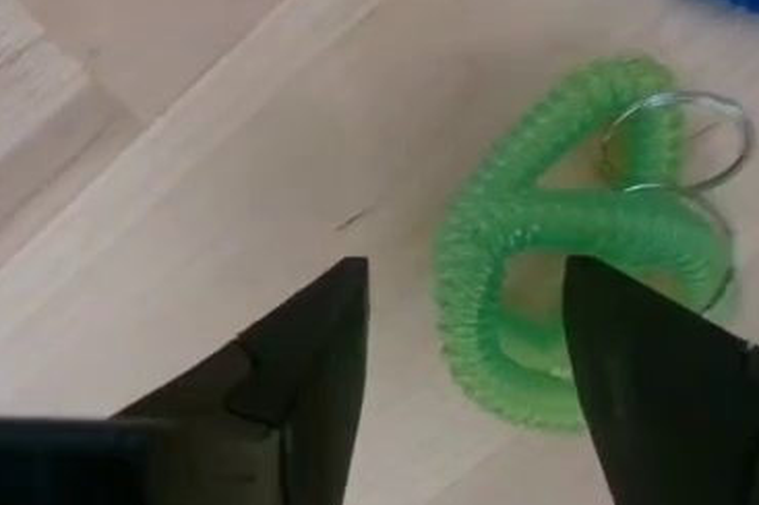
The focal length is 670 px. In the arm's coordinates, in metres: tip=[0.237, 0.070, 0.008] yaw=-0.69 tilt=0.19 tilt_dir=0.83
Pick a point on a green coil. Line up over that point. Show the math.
Green coil: pixel (638, 228)
Going straight down, the gripper lands at: (441, 269)
Gap right in the picture ≈ 0.033 m
Gap up in the picture ≈ 0.008 m
Picture right, in the arm's axes = (cos(yaw), sin(yaw)) = (cos(-0.69), sin(-0.69)) = (0.771, -0.637)
Picture up, in the arm's axes = (-sin(yaw), cos(yaw)) = (0.637, 0.771)
Move = gap right · picture right + gap up · picture up = 0.033 · (0.771, -0.637) + 0.008 · (0.637, 0.771) = (0.031, -0.015) m
Goal = tip + move = (0.237, 0.070) + (0.031, -0.015) = (0.268, 0.055) m
Distance to move = √(0.031² + (-0.015)²) = 0.034 m
Lined up already (within 0.02 m)? 0.034 ≥ 0.02, so no
